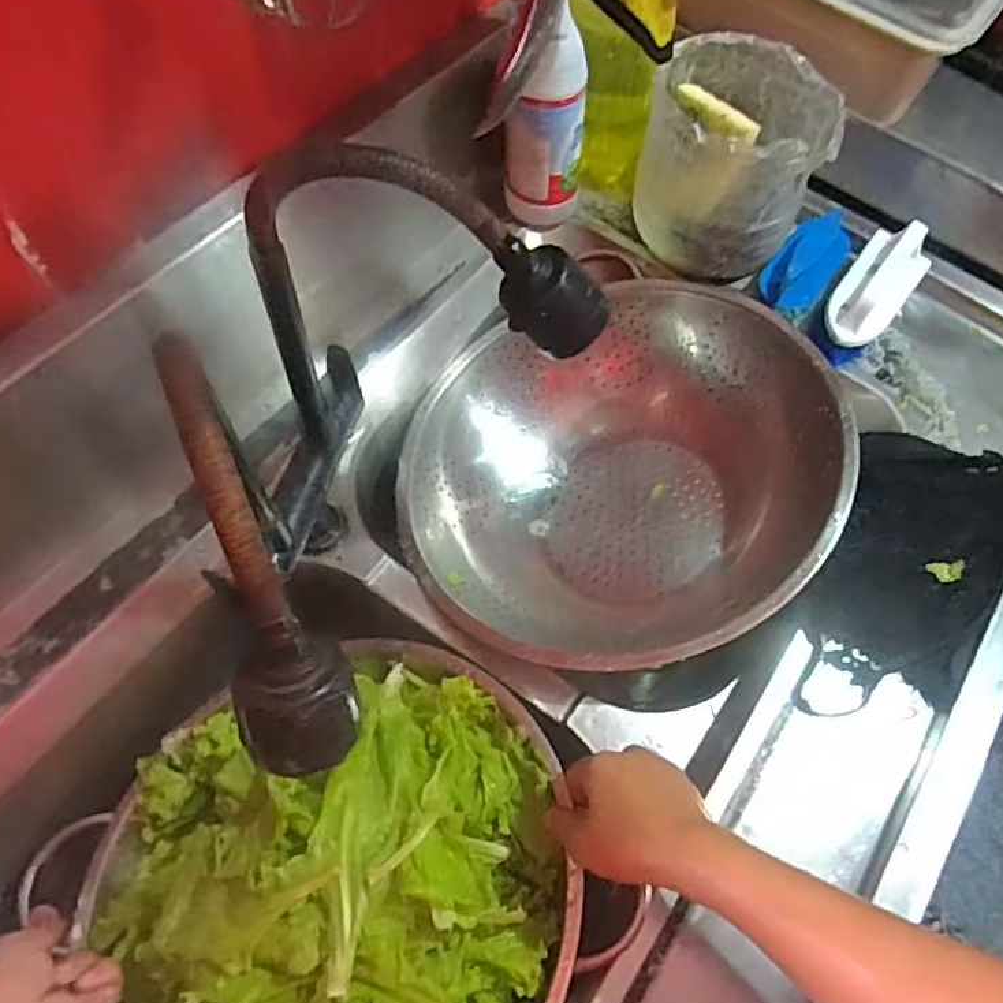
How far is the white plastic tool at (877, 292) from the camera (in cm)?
67.5
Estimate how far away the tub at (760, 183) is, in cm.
67.7
